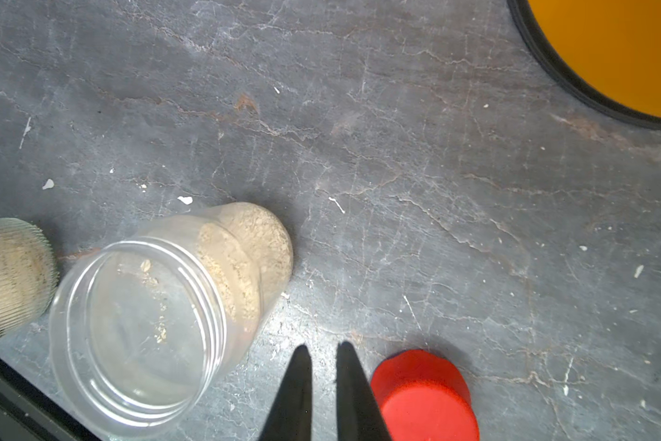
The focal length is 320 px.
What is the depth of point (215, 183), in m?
0.240
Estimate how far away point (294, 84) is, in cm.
23.5
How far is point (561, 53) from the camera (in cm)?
20.0
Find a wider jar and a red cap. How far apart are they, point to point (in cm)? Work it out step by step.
Wider jar: pixel (162, 305), depth ≈ 11.9 cm
Red cap: pixel (419, 388), depth ≈ 19.6 cm
Difference across the image ≈ 14.3 cm
Depth difference = 19.6 − 11.9 = 7.7 cm
Distance = √(difference across the image² + depth difference²) = √(14.3² + 7.7²) = 16.2 cm
